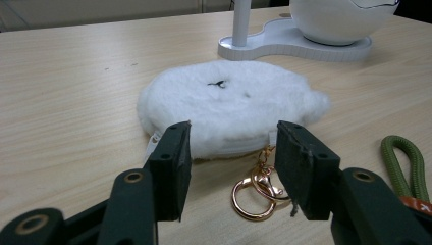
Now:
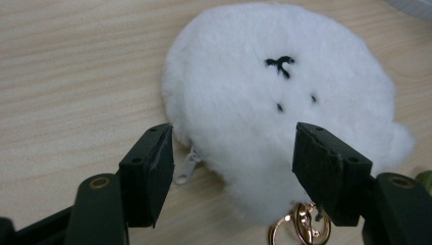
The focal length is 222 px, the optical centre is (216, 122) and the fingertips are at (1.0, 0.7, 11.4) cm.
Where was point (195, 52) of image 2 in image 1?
[155, 83]
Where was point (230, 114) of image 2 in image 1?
[180, 105]
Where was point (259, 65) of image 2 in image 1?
[200, 84]
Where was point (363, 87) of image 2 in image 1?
[282, 82]
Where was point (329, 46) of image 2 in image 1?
[252, 70]
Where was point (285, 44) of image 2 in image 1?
[219, 73]
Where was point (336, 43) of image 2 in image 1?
[257, 68]
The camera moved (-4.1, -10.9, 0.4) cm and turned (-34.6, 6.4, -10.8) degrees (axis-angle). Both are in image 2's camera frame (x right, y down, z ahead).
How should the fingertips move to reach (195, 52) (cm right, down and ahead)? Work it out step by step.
Same point in image 1: (155, 83)
Lens distortion: small
With the camera's turn undone = (155, 83) rotated by (34.6, -6.4, 10.8) degrees = (124, -125)
Parallax in y = -125 - 52 = -177 px
Pixels from centre = -125 - 122 = -247 px
Depth = (focal length * move down - pixels from centre * move ahead) / parallax = (222 * (-10.9) - (-247) * 0.4) / (-177) = (-2419.8 - (-98.8)) / (-177) = -2321 / (-177) = 13.1 cm
Right of the camera = (x - centre x) * depth / focal length = (195 - 216) * 13.1 / 222 = -1.2 cm
Down from the camera = (y - centre y) * depth / focal length = (52 - 122) * 13.1 / 222 = -4.1 cm
Offset = (right, down, depth) - fingertips = (-1.2, -4.1, 13.1) - (1.0, 0.7, 11.4) = (-2.2, -4.8, 1.7) cm
Between the fingers? no
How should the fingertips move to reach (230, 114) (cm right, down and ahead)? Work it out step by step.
Same point in image 1: (180, 105)
Lens distortion: small
With the camera's turn undone = (180, 105) rotated by (34.6, -6.4, 10.8) degrees = (159, -73)
Parallax in y = -73 - 114 = -187 px
Pixels from centre = -73 - 122 = -195 px
Depth = (focal length * move down - pixels from centre * move ahead) / parallax = (222 * (-10.9) - (-195) * 0.4) / (-187) = (-2419.8 - (-78)) / (-187) = -2341.8 / (-187) = 12.5 cm
Right of the camera = (x - centre x) * depth / focal length = (230 - 216) * 12.5 / 222 = 0.8 cm
Down from the camera = (y - centre y) * depth / focal length = (114 - 122) * 12.5 / 222 = -0.5 cm
Offset = (right, down, depth) - fingertips = (0.8, -0.5, 12.5) - (1.0, 0.7, 11.4) = (-0.2, -1.2, 1.1) cm
Between the fingers? maybe
